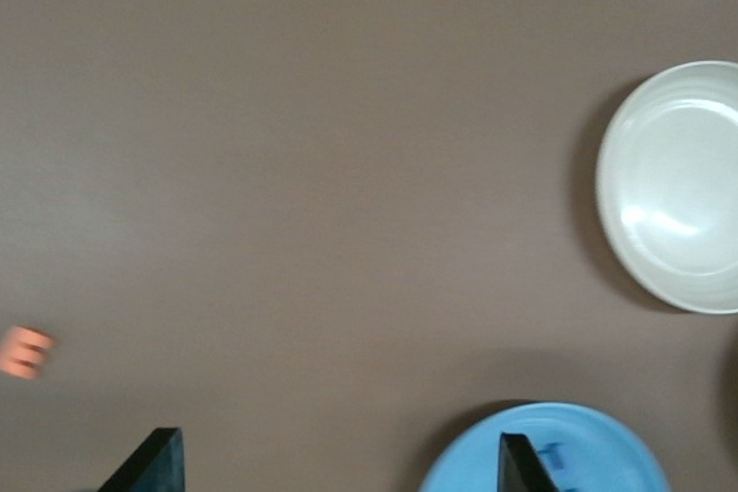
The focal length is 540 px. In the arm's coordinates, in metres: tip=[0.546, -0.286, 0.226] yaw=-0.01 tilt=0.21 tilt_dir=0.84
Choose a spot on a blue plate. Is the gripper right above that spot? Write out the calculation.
Blue plate: pixel (594, 458)
Going straight down, the gripper lands at: (319, 362)
Gap right in the image ~ 0.209 m
Gap up in the image ~ -0.080 m
Image right, in the arm's axes = (cos(yaw), sin(yaw)) = (cos(-0.01), sin(-0.01)) = (1.000, -0.010)
Image up, in the arm's axes = (-sin(yaw), cos(yaw)) = (0.010, 1.000)
Move = gap right * image right + gap up * image up = 0.209 * (1.000, -0.010) + (-0.080) * (0.010, 1.000) = (0.208, -0.082) m
Goal = tip + move = (0.546, -0.286) + (0.208, -0.082) = (0.754, -0.368) m
Distance to move = sqrt(0.208**2 + (-0.082)**2) = 0.224 m
Lined up (within 0.02 m)? 0.224 >= 0.02, so no
